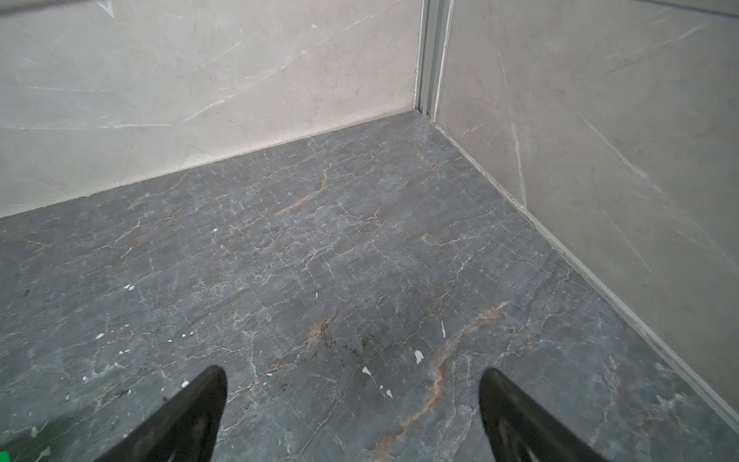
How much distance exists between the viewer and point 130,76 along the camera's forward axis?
371 mm

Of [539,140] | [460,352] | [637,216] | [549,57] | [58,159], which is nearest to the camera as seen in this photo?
[460,352]

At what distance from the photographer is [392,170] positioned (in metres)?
0.388

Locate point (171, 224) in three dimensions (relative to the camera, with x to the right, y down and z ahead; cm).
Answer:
(-25.5, -1.0, 36.2)

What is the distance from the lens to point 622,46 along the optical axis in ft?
0.745

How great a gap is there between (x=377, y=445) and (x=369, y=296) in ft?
0.373

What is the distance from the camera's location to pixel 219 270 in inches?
12.03

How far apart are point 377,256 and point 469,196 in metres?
0.150

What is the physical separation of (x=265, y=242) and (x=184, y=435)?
0.264 m

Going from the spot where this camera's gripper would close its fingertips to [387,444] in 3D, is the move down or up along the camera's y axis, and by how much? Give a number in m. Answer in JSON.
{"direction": "down", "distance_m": 0.098}

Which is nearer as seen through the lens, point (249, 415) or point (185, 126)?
point (249, 415)

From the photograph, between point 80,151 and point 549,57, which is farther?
point 80,151

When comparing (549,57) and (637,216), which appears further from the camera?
(549,57)

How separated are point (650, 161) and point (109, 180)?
0.716 metres

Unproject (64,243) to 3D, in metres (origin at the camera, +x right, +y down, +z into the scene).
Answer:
(-0.403, 0.015, 0.360)

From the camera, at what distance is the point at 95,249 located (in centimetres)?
34.7

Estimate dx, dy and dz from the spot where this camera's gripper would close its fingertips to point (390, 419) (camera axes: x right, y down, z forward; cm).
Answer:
(3.0, 8.7, 10.7)

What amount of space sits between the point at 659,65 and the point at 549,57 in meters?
0.101

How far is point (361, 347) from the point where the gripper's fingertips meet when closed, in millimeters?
150

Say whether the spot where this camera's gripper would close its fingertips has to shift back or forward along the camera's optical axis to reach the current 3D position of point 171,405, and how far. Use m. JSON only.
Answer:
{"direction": "back", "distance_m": 0.021}

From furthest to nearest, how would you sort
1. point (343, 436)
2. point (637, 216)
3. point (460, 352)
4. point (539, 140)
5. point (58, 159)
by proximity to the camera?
point (58, 159), point (539, 140), point (637, 216), point (460, 352), point (343, 436)

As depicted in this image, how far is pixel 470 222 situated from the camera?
0.313m

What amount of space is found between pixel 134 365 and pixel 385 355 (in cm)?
23.8

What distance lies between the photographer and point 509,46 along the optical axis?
13.05 inches

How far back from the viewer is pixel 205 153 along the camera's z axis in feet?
1.535

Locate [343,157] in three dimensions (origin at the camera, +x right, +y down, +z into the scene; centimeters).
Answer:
(-1.6, -11.3, 42.0)

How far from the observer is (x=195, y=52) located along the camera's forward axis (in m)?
0.377
